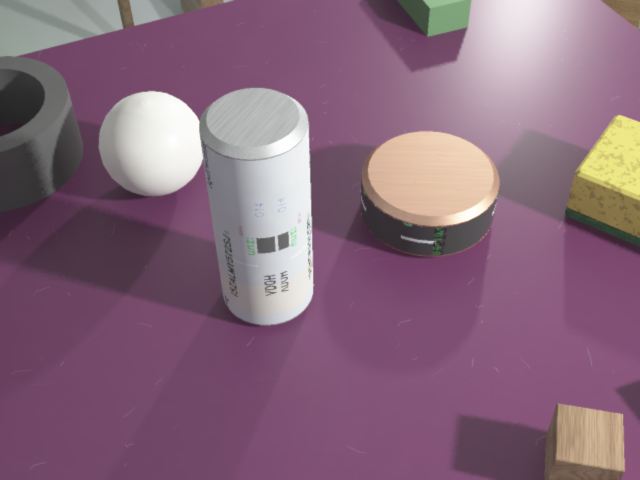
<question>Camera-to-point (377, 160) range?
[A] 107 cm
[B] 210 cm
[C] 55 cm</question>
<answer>[C] 55 cm</answer>
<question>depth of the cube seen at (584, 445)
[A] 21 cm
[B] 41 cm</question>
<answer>[B] 41 cm</answer>
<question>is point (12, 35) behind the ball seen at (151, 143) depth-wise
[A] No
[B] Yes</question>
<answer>[B] Yes</answer>
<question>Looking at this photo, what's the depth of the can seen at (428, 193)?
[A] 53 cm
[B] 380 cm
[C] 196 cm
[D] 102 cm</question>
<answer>[A] 53 cm</answer>
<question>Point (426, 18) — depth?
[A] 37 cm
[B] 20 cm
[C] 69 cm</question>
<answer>[C] 69 cm</answer>
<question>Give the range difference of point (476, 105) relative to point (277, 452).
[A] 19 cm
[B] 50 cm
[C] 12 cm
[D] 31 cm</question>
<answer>[A] 19 cm</answer>
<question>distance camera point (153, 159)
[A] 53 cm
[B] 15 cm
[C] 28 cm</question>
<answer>[A] 53 cm</answer>
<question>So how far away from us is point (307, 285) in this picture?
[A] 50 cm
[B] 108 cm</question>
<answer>[A] 50 cm</answer>
